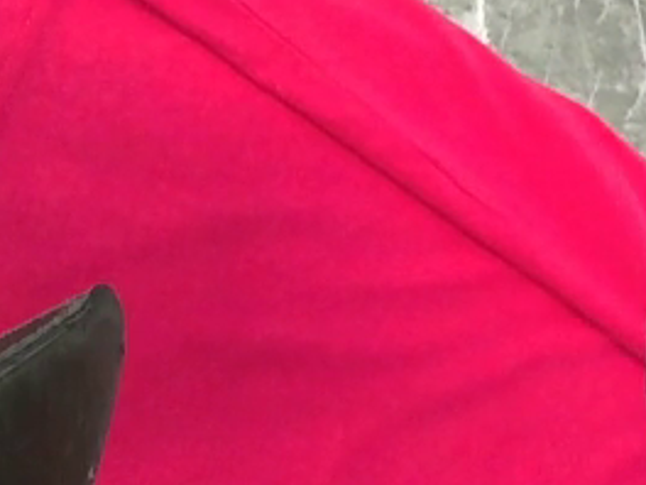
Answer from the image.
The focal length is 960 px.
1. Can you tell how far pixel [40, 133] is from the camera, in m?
It's roughly 0.334 meters from the lens.
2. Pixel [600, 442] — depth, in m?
Close to 0.419 meters.
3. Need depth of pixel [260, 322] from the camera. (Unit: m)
Its depth is about 0.357 meters.
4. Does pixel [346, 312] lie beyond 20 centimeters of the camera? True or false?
True
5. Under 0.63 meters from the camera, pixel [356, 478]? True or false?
True
